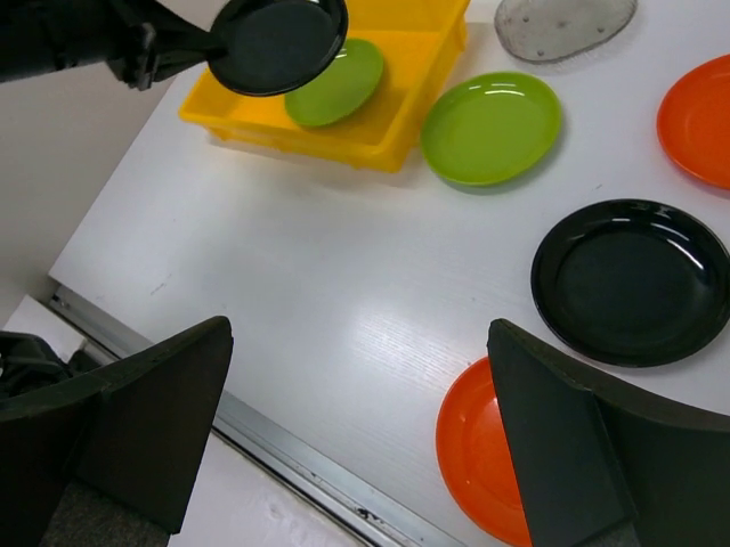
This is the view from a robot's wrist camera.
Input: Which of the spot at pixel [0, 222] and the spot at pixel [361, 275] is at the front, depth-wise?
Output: The spot at pixel [361, 275]
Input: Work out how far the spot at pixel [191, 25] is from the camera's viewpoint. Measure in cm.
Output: 43.9 cm
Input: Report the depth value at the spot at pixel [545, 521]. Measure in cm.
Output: 9.9 cm
